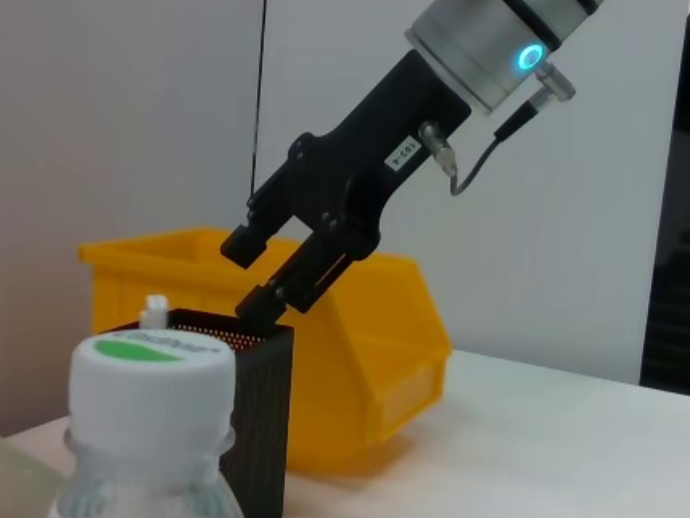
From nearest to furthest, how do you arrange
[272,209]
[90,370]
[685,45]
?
[90,370]
[272,209]
[685,45]

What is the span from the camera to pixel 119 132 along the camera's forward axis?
764 millimetres

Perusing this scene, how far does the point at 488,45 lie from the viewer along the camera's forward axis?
43.9 centimetres

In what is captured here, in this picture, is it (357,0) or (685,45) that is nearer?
(357,0)

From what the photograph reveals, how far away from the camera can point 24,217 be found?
0.681 metres

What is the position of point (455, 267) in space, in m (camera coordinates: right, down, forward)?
(0.106, 0.008, 0.930)

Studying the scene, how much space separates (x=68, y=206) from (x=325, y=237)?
1.004 feet

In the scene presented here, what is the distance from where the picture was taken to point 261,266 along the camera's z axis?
0.722 m

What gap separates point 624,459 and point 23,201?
0.445 metres

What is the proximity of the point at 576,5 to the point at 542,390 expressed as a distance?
44.5cm

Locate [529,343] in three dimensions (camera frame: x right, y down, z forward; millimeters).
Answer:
(174, 80, 918)

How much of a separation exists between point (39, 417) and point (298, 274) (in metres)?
0.315

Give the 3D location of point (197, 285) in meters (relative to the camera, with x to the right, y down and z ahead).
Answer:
(-0.090, 0.016, 0.601)

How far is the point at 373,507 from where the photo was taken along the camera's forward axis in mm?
557

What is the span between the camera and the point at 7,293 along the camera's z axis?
67.7 centimetres

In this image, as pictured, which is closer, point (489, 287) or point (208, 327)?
point (208, 327)

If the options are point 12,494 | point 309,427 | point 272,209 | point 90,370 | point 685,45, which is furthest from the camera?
point 685,45

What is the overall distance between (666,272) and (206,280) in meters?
1.366

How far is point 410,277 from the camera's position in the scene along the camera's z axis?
2.214 ft

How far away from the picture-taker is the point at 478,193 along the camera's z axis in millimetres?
912

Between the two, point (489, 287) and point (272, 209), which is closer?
point (272, 209)

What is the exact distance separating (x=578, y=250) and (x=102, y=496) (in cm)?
74.9

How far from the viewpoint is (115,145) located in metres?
0.759
